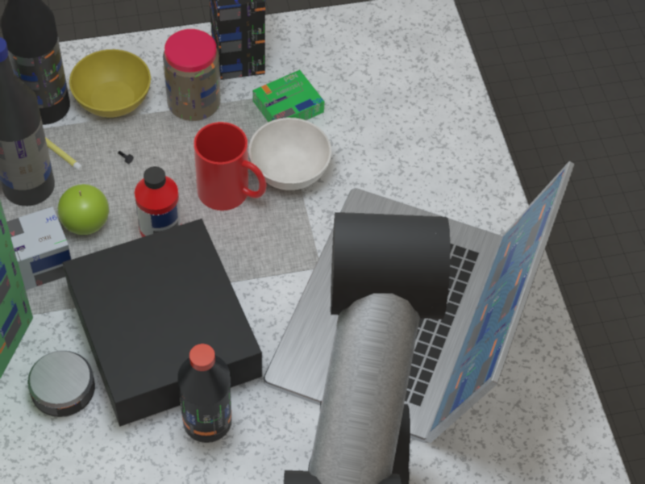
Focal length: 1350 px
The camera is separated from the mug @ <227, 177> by 189 centimeters.
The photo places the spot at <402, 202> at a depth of 198 centimeters.
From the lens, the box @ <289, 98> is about 205 centimeters away.
